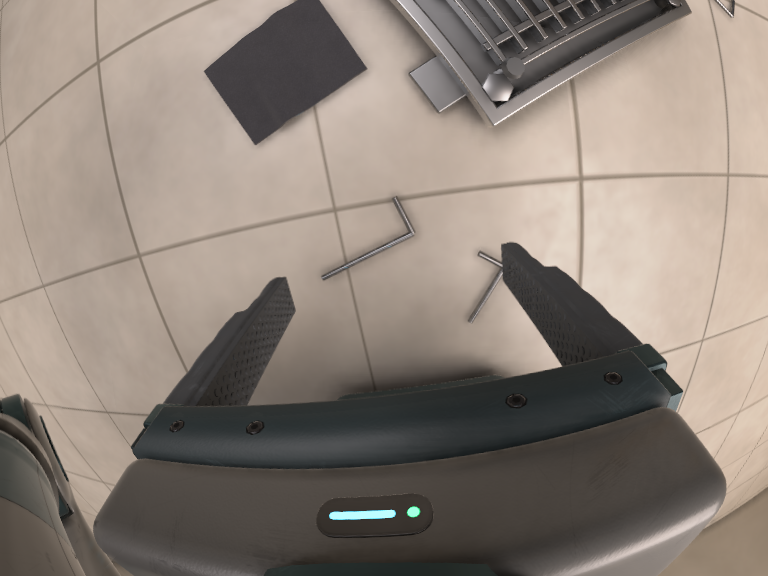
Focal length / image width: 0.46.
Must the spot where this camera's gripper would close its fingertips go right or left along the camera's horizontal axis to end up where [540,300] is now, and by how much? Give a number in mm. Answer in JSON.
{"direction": "right", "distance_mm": 61}

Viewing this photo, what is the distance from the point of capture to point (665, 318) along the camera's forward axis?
471 mm

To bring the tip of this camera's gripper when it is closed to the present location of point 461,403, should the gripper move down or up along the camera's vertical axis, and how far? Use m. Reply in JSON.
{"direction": "down", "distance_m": 0.030}

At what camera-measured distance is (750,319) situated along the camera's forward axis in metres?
0.47

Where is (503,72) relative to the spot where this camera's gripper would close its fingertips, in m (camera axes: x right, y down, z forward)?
(0.115, -0.213, 0.090)

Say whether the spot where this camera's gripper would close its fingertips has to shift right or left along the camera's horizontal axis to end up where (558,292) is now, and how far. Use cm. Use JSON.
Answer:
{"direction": "right", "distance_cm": 6.4}

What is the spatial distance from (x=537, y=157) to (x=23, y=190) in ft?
2.88

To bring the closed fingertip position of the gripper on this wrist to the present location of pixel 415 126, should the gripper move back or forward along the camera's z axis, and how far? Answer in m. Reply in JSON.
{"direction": "forward", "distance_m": 0.172}

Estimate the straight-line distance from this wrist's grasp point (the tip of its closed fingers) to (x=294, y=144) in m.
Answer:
0.27

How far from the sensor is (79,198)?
413 millimetres

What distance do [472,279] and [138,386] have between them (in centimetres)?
64.1

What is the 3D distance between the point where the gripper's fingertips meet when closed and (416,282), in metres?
0.25

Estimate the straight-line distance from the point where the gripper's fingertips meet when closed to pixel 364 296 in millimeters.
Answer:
262

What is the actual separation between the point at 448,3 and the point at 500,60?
0.318 ft

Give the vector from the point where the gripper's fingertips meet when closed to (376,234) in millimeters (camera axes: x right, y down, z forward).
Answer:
(-16, -60, 226)

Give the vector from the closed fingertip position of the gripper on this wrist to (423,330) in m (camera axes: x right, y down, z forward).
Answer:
(0.048, 0.065, 0.278)

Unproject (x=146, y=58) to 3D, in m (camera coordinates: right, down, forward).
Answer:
(-0.327, -0.316, 0.336)

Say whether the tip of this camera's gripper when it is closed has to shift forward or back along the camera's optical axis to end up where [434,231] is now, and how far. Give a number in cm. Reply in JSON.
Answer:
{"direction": "forward", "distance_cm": 22.2}

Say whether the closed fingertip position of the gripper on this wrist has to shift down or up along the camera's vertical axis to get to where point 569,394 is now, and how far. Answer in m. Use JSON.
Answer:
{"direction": "down", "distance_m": 0.029}

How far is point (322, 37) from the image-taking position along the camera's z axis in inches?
13.18
